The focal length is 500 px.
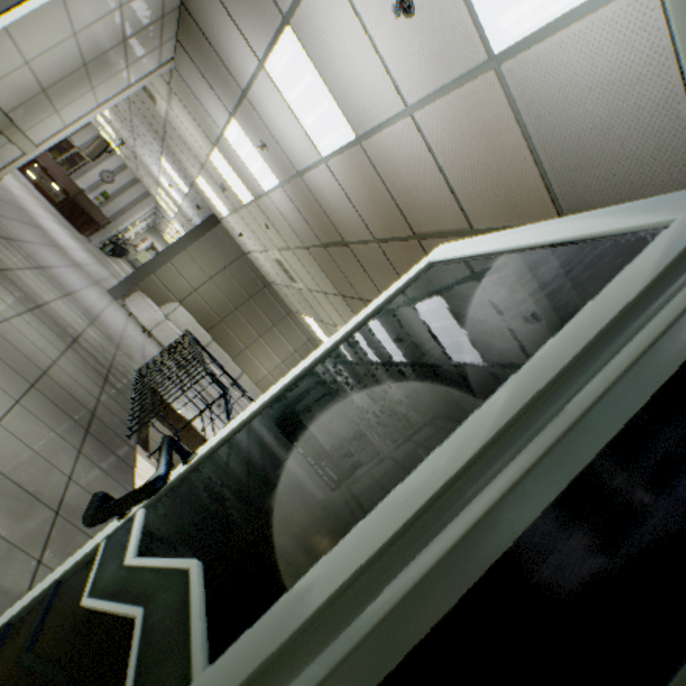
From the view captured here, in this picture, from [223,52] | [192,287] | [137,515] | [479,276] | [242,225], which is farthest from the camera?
[192,287]

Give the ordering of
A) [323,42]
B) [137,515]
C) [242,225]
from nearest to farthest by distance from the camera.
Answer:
[137,515] < [323,42] < [242,225]

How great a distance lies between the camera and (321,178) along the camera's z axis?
5.96m

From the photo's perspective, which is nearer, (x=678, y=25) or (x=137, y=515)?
(x=678, y=25)

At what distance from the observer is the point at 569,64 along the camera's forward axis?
2.37 m

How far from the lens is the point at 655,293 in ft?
2.08

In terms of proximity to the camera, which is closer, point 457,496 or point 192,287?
point 457,496

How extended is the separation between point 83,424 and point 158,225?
114 feet

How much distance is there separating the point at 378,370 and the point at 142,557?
65 centimetres

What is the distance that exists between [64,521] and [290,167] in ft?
16.3

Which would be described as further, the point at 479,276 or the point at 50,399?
the point at 50,399

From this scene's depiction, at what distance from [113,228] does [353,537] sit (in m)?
26.0

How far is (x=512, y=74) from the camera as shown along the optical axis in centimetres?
270

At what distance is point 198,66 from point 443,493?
7443mm

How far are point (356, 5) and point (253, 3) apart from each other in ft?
5.08

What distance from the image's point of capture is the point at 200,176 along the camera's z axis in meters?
11.9

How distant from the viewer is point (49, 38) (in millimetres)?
4845

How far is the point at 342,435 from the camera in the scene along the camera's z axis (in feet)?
3.09

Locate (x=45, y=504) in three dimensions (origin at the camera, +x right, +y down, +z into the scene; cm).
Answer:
(-155, 87, 280)

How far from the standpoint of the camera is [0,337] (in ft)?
14.3

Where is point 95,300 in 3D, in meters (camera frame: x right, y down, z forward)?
(-4.70, -0.75, 10.51)

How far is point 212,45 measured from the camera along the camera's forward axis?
5990 mm

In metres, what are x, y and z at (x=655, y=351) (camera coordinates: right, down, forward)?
(0.46, 0.01, 0.68)
